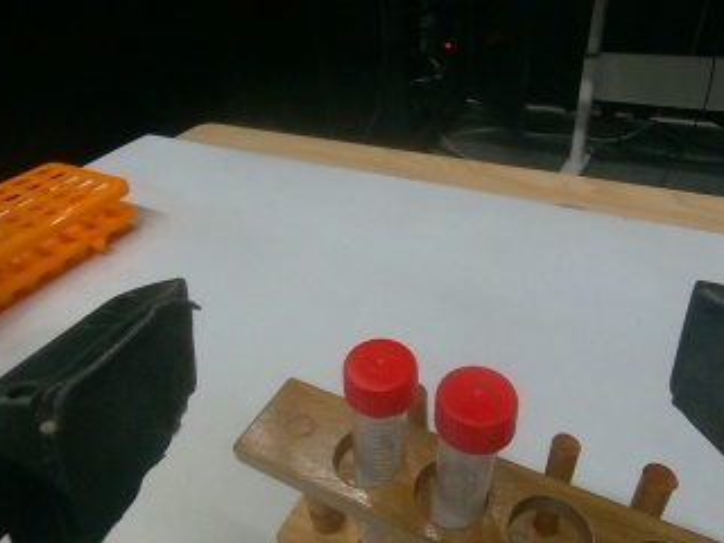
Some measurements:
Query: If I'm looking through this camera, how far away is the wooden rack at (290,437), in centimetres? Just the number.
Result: 17.2
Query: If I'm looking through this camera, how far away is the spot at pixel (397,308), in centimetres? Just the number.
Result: 34.5
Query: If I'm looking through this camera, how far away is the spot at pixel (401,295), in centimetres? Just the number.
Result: 35.5
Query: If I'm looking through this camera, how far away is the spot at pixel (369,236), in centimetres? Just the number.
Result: 42.1
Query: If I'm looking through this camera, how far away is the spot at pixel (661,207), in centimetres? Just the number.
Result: 43.7
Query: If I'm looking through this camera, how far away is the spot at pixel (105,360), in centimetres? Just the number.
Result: 6.3
